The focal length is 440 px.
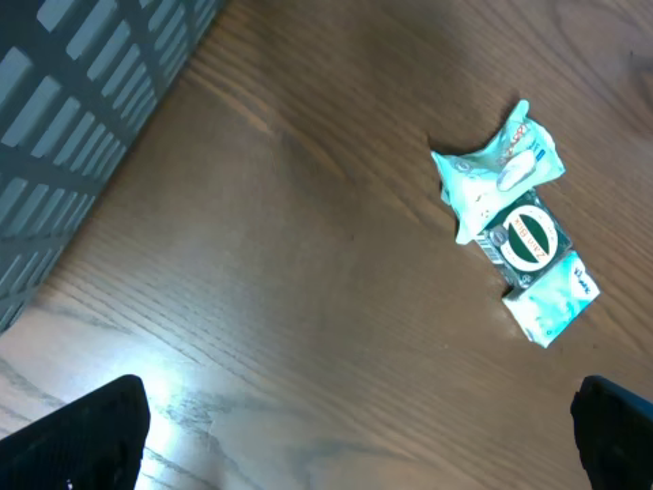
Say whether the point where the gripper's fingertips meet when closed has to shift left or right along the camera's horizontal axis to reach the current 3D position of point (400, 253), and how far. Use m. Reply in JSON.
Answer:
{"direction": "right", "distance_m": 0.057}

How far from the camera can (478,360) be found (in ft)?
1.253

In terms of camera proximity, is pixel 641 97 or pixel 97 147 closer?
pixel 97 147

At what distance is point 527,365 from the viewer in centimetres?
39.0

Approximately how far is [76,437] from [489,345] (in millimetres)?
363

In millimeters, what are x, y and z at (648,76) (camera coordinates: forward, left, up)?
(415, -321, 168)

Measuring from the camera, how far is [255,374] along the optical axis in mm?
350

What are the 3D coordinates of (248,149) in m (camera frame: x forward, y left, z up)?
(0.350, 0.060, 0.075)

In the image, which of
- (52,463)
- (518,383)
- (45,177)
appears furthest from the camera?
(518,383)

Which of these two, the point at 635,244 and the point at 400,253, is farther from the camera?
the point at 635,244

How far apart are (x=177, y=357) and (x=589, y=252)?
0.375 meters

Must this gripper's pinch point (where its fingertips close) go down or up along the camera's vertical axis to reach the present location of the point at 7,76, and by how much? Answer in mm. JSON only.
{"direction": "up", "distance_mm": 89}

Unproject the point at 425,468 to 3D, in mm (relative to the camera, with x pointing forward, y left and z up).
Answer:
(374, -85, -193)

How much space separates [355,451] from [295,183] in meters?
0.226

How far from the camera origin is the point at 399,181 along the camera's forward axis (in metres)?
0.370

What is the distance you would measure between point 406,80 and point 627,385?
36.0cm

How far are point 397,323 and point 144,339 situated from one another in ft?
0.649

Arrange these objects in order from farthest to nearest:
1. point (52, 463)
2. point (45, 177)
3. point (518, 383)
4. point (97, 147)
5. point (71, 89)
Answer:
point (518, 383) > point (97, 147) > point (45, 177) > point (71, 89) > point (52, 463)

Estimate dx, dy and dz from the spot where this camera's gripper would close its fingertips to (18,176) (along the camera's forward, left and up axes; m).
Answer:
(0.100, 0.136, 0.063)

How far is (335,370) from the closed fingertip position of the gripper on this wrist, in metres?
0.274

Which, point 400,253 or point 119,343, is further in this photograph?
point 400,253

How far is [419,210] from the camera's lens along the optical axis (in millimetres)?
373

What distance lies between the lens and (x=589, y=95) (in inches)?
15.87

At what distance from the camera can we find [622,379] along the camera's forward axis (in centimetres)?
40.8

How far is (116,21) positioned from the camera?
0.195m

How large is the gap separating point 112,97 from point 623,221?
44.0 centimetres

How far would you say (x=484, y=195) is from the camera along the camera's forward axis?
0.346 meters
